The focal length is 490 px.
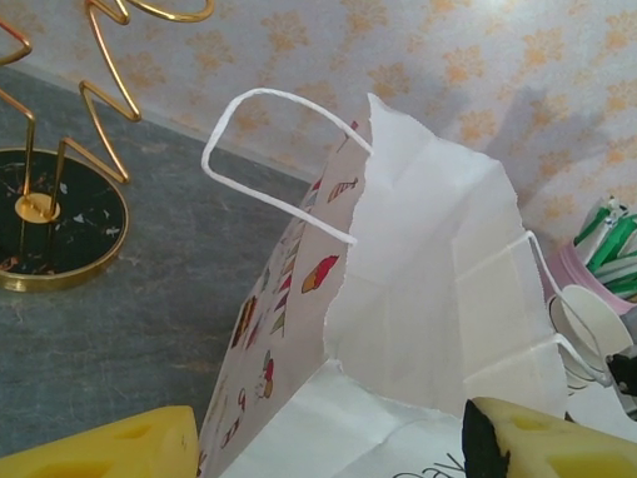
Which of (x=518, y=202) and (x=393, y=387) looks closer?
(x=393, y=387)

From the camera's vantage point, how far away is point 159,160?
58.4 centimetres

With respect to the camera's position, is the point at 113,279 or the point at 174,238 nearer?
the point at 113,279

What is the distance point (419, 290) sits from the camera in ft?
1.243

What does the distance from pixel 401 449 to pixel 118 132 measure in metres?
0.504

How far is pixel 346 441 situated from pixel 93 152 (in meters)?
0.457

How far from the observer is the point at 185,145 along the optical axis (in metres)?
0.623

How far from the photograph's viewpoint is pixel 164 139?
61.3cm

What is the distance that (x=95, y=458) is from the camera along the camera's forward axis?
2.85 inches

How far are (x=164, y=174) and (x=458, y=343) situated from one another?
40.4 centimetres

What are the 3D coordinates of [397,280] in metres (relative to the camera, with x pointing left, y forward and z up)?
(-0.067, 0.415, -0.035)

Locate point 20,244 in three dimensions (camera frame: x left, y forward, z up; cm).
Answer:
(25.3, 42.0, -0.5)

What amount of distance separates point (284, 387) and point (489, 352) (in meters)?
0.129

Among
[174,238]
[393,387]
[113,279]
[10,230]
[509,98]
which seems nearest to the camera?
[393,387]

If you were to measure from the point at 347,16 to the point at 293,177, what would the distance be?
0.708 feet

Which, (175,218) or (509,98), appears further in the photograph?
(509,98)

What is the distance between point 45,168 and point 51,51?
20.9 centimetres

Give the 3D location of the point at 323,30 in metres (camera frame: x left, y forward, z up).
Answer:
(-0.006, 0.580, 0.245)

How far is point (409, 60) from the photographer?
605mm

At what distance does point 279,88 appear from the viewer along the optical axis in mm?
634

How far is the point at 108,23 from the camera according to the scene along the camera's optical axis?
0.576 m

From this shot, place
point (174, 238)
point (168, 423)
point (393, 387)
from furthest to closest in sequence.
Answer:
point (174, 238), point (393, 387), point (168, 423)

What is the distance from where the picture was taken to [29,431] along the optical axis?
355 mm
